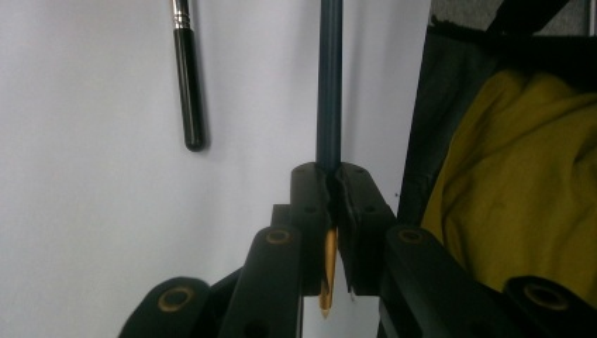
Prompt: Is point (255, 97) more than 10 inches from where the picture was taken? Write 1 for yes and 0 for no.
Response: 0

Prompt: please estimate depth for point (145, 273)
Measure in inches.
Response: Roughly 6.6 inches

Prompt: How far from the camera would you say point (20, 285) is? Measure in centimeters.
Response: Roughly 16.1 centimeters

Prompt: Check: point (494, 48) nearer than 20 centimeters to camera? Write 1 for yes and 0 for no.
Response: 0

